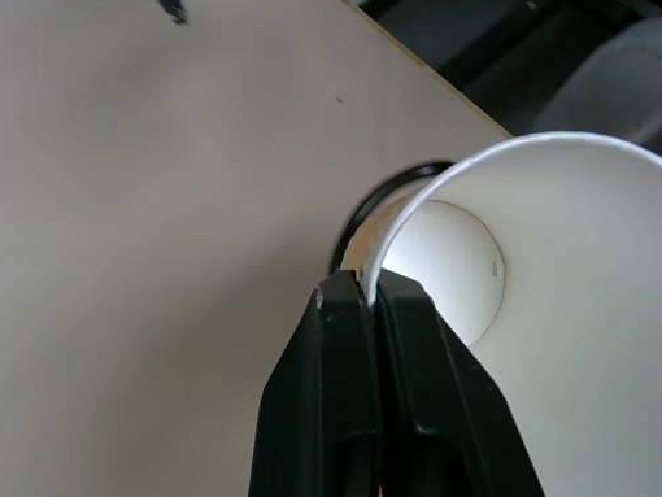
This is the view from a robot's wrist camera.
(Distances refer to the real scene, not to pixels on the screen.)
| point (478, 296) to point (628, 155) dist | 8 cm |
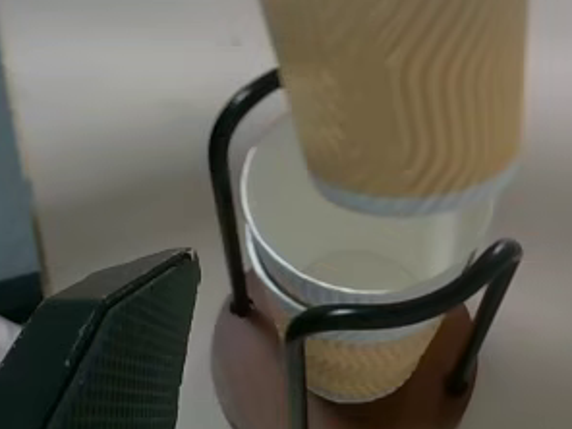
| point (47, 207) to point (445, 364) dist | 19 cm |
